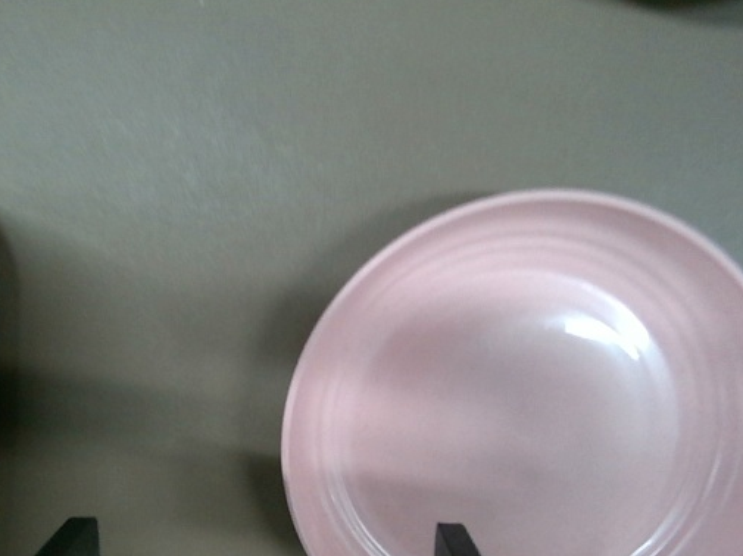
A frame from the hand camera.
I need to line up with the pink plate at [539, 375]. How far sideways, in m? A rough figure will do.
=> 0.11 m right
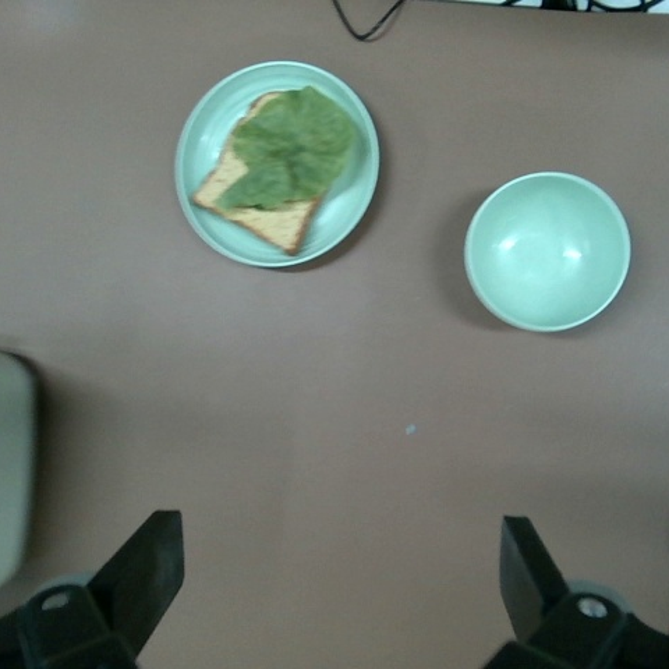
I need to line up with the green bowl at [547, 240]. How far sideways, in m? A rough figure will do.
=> 0.17 m right
